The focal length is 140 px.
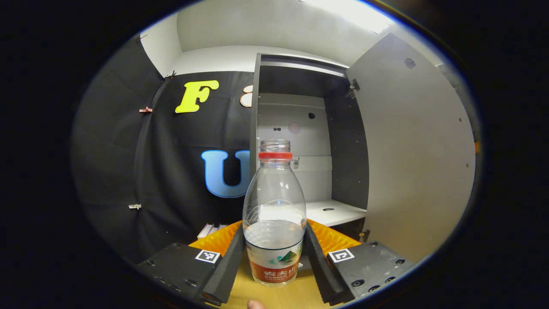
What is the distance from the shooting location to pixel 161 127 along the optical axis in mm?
646

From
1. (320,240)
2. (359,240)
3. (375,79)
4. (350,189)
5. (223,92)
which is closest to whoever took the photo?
(320,240)

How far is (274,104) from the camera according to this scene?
0.642 meters

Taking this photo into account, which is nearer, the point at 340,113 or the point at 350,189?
the point at 350,189

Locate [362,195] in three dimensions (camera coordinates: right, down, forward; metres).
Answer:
(0.308, 0.154, 0.384)

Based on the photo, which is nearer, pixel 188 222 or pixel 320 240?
pixel 320 240

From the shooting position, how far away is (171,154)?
0.653m

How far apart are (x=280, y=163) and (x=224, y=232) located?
0.091 metres

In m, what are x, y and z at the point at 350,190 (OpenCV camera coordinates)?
(0.303, 0.154, 0.466)

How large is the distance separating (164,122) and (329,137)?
3.299ft

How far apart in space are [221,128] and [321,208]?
0.696 metres

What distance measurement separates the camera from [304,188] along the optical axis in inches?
23.65

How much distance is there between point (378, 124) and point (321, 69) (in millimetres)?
309

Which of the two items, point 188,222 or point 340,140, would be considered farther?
point 188,222

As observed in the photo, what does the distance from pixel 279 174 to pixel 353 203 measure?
0.479 metres

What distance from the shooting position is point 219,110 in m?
0.761

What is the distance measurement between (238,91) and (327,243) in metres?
0.969

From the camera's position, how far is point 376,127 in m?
0.316

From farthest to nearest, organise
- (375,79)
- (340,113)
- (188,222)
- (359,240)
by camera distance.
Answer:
1. (188,222)
2. (340,113)
3. (359,240)
4. (375,79)

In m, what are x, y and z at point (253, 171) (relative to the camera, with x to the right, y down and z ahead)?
(-0.043, 0.036, 0.294)

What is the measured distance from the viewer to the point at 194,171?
677 millimetres

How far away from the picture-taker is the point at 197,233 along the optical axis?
622 mm

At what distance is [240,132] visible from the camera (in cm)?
76.5
